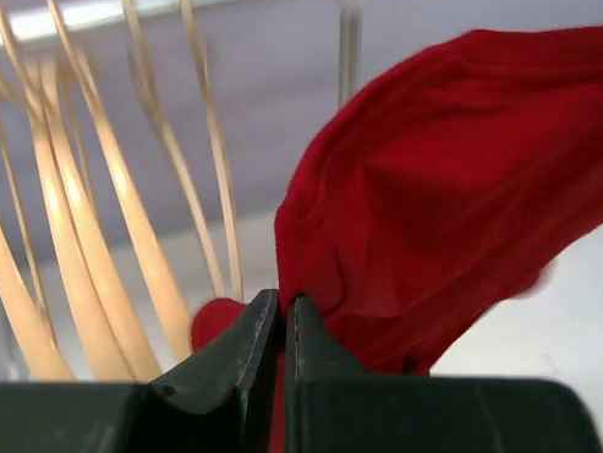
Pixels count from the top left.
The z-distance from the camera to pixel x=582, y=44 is 238 mm.
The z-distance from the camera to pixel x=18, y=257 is 782 mm.
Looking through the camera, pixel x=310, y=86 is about 715 mm away.
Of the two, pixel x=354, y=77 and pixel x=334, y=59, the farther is pixel x=334, y=59.
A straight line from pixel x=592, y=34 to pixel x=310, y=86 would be 508 mm long.
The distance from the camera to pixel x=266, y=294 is 137 mm.
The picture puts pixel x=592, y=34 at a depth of 237 mm.
